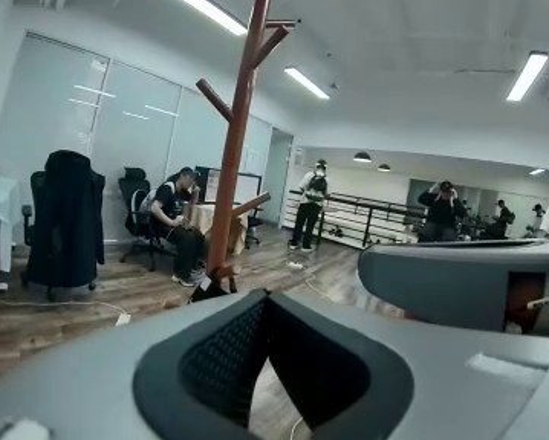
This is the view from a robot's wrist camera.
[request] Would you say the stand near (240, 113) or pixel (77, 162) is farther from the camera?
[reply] pixel (77, 162)
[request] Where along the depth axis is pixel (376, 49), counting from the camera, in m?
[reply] 2.982
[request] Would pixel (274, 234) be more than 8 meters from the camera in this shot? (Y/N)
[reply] N
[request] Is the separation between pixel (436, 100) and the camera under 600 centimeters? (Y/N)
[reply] Y
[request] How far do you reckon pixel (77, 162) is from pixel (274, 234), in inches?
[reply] 153.6
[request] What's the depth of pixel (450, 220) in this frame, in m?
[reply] 2.776
